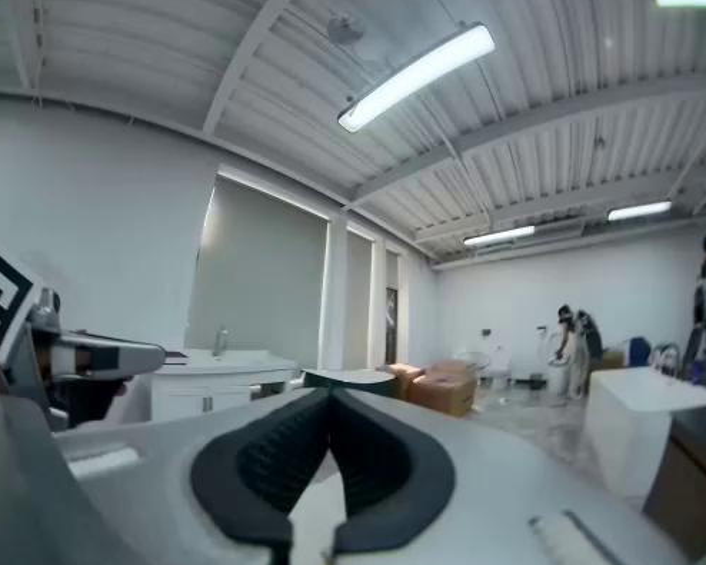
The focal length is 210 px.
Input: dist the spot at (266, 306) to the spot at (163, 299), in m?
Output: 0.966 meters
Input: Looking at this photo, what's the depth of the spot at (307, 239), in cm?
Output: 254.1 centimeters
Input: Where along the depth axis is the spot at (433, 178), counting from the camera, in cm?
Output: 244.5 centimeters
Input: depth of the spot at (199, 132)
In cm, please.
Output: 135.9 centimeters
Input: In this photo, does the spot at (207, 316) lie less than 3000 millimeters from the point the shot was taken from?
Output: Yes
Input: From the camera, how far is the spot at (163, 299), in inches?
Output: 50.0 inches
